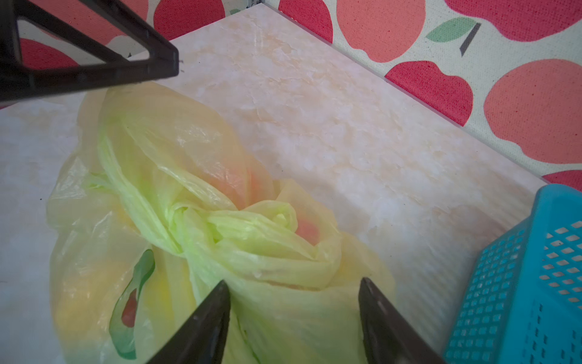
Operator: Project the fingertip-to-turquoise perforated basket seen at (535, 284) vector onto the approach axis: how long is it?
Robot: approximately 0.040 metres
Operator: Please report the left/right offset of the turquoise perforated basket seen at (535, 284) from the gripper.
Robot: 0.187 metres right
